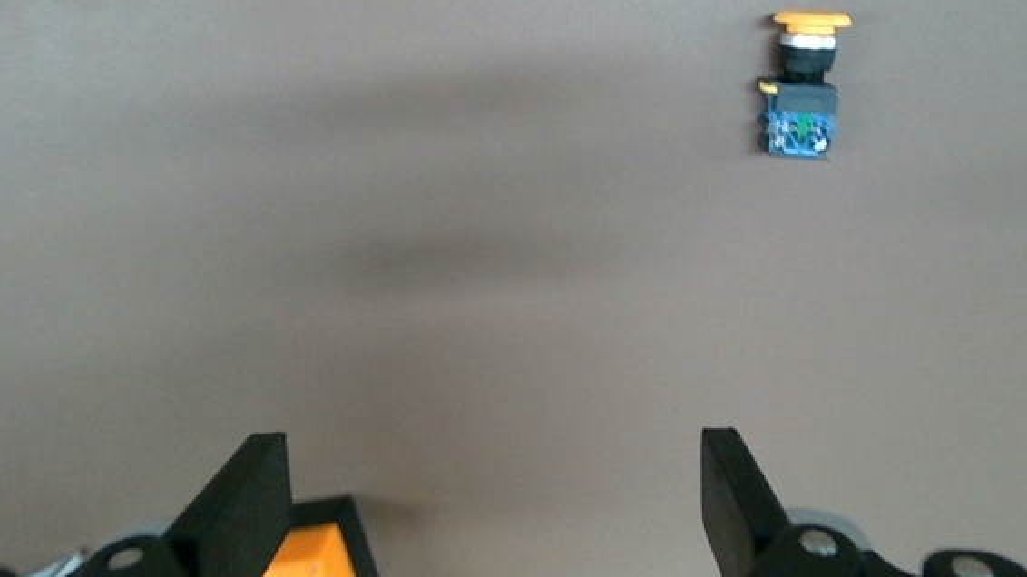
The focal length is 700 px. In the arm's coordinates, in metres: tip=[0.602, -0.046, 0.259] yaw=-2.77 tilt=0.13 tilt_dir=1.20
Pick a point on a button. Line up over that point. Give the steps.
Button: pixel (804, 91)
Spot straight below the gripper: (558, 194)
Gap right in the picture ≈ 0.133 m
Gap up in the picture ≈ 0.062 m
Picture right, in the arm's axes = (cos(yaw), sin(yaw)) = (cos(-2.77), sin(-2.77)) = (-0.932, -0.363)
Picture up, in the arm's axes = (-sin(yaw), cos(yaw)) = (0.363, -0.932)
Move = gap right × picture right + gap up × picture up = 0.133 × (-0.932, -0.363) + 0.062 × (0.363, -0.932) = (-0.101, -0.106) m
Goal = tip + move = (0.602, -0.046) + (-0.101, -0.106) = (0.501, -0.152) m
Length of the move = √((-0.101)² + (-0.106)²) = 0.146 m
Lined up already (within 0.02 m)? 0.146 ≥ 0.02, so no
